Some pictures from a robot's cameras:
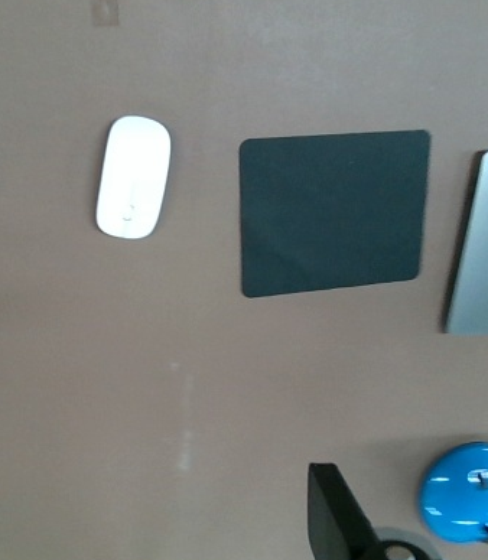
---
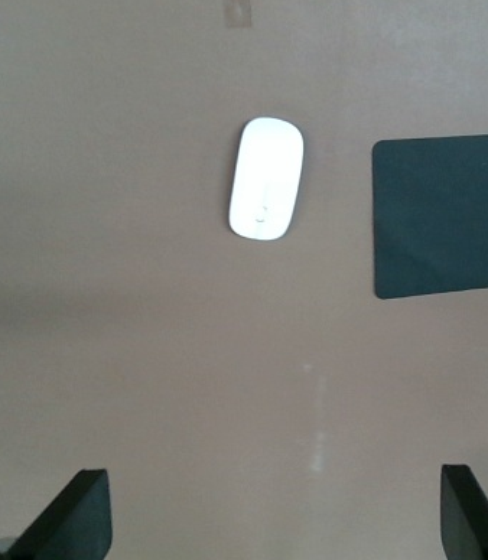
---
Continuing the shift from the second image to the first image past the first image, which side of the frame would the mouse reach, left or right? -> Left
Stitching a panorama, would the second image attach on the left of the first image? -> Yes
